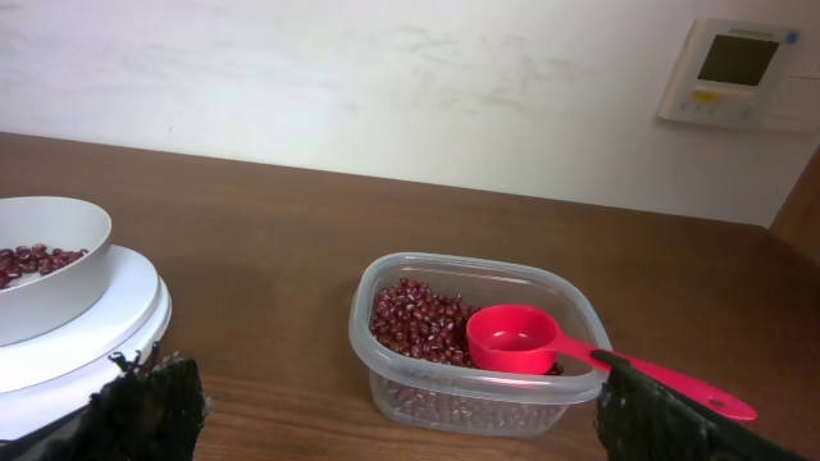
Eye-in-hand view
1. fingertips to the scoop under 27 cm?
yes
2. What left-right shift would put the TCP in line with the bowl @ (64, 223)? I need it in centimetres. Round it.
left 25 cm
3. How far must you still advance to be level with the bowl @ (64, 223)? I need it in centimetres. Round it.
approx. 20 cm
